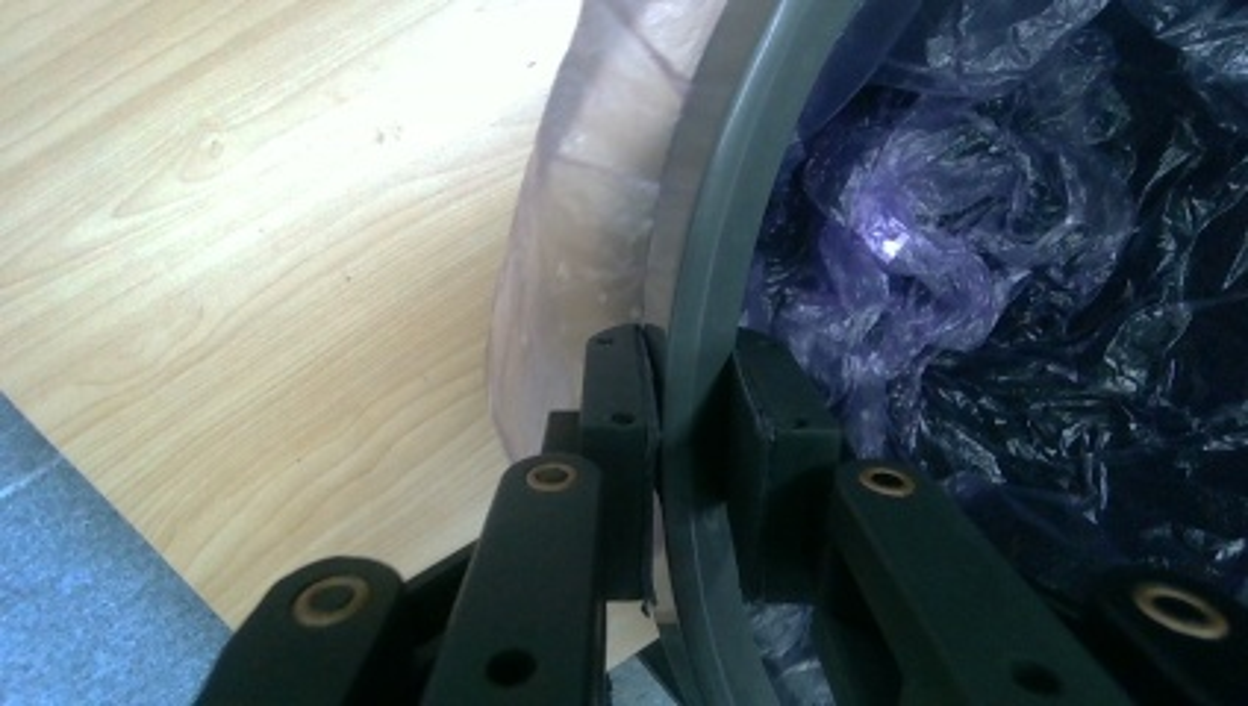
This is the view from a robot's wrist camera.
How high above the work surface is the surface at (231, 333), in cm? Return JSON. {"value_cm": 0.0}
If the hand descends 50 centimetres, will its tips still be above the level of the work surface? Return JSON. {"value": false}
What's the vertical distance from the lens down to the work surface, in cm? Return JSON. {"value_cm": 37.9}
